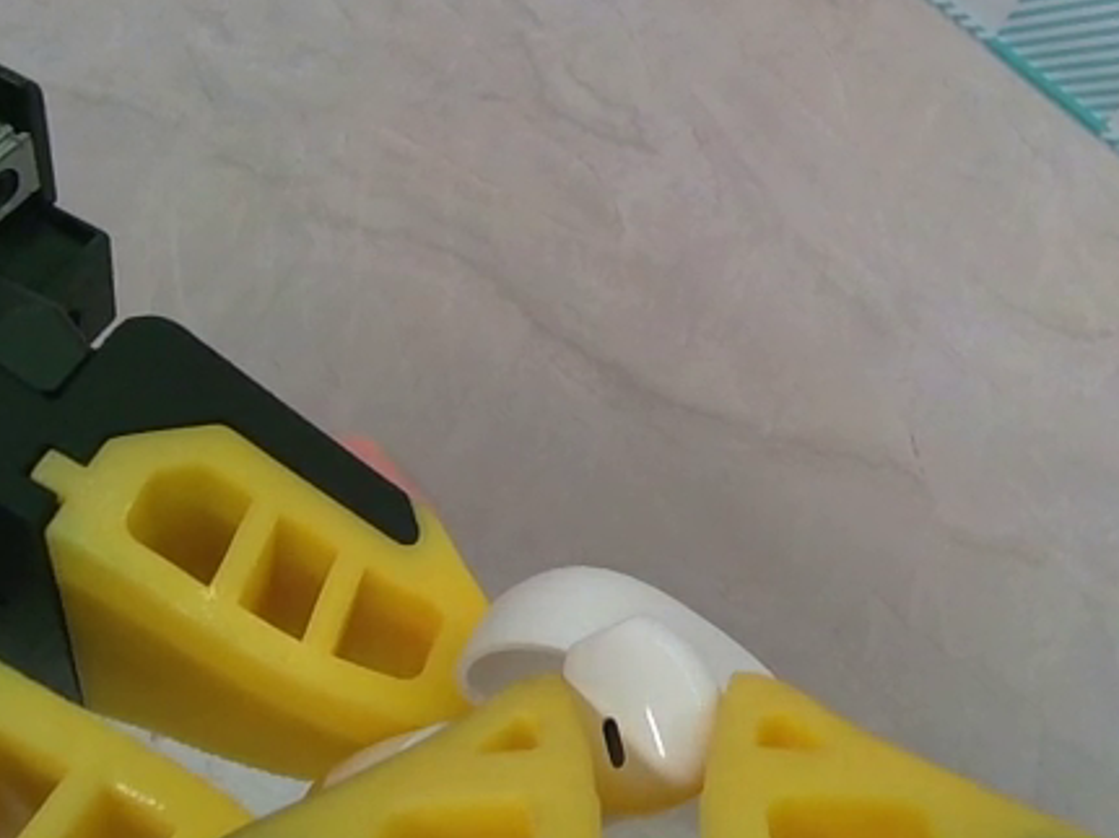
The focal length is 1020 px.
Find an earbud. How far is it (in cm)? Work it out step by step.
Pixel: (647, 688)
Edges: (622, 620), (680, 804)
Size in pixels = √((680 − 622)² + (804 − 620)²) = 193 px
Actual size ≈ 1.6 cm
Depth = focal length × actual size / size in pixels = 1020 × 1.6 / 193 = 8.5 cm
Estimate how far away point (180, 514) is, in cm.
10.5
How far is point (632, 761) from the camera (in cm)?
8.3
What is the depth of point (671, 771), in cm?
8.2
